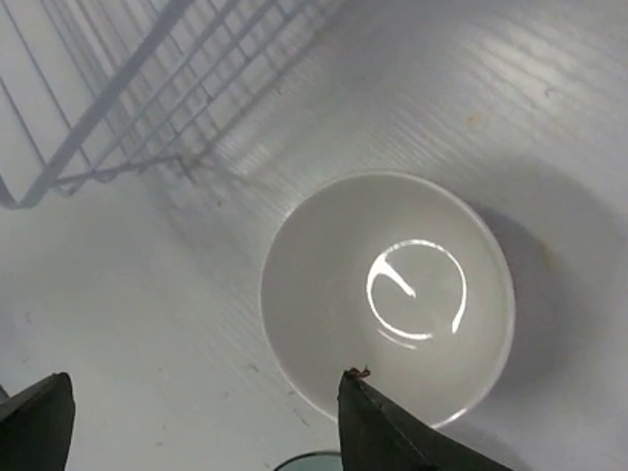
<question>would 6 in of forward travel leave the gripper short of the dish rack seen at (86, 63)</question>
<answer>yes</answer>
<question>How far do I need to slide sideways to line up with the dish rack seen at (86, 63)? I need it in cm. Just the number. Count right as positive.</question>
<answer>-9.4</answer>
